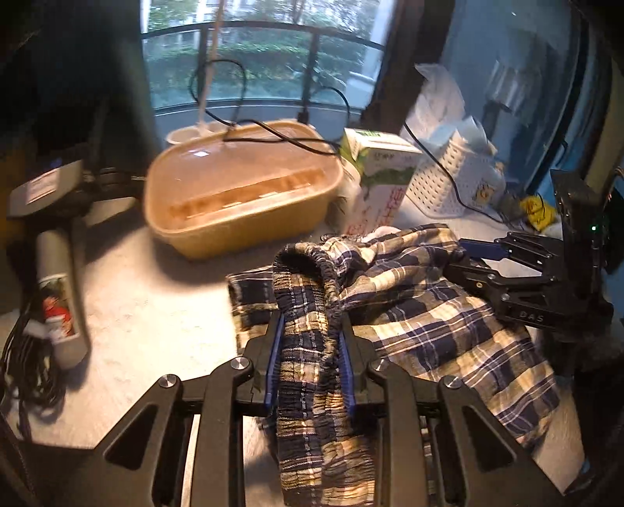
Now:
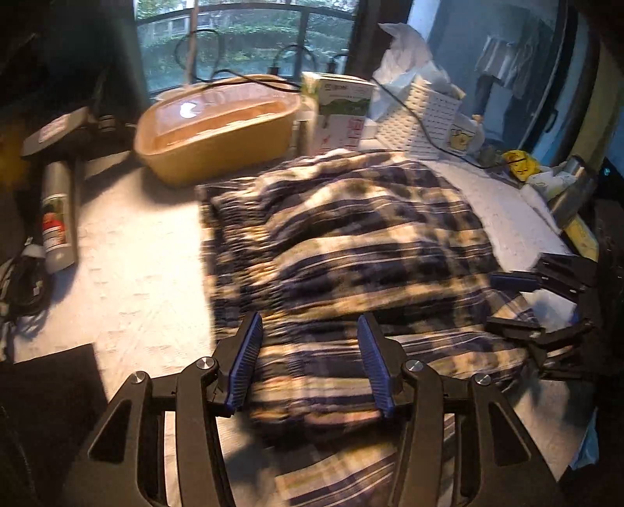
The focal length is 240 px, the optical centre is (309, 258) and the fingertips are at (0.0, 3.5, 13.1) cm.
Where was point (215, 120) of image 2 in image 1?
[244, 190]
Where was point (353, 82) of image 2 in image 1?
[401, 150]
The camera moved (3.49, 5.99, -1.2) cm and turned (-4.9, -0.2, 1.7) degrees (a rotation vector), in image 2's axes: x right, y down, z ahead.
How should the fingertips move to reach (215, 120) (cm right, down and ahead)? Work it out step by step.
Same point in image 1: (244, 190)
Lens distortion: too large to triangulate
Estimated depth ≈ 17.8 cm
Right of the camera ≈ -8.5 cm
Down from the camera ≈ -12.4 cm
From the fingertips = (right, down, depth) - fingertips = (-8.5, -12.4, 17.8) - (0.0, 3.5, 13.1) = (-8.5, -15.9, 4.7) cm
If I closed now, would that point be between the fingertips? no
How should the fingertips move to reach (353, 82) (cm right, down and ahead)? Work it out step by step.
Same point in image 1: (401, 150)
Lens distortion: large, but it mostly cancels out here
Without the rotation = (401, 150) rotated by (4.9, 0.2, -1.7) degrees = (402, 121)
Disparity in x = 402 - 353 = 49 px
Pixels from centre = 402 - 309 = 93 px
Depth = (focal length × move right - pixels from centre × move ahead) / disparity = (240 × 3.49 - 93 × (-1.2)) / 49 = (837.6 - (-111.6)) / 49 = 949.2 / 49 = 19.4 cm
Right of the camera ≈ 4.4 cm
Down from the camera ≈ -18.0 cm
From the fingertips = (right, down, depth) - fingertips = (4.4, -18.0, 19.4) - (0.0, 3.5, 13.1) = (4.4, -21.5, 6.3) cm
If I closed now, would that point be between the fingertips? no
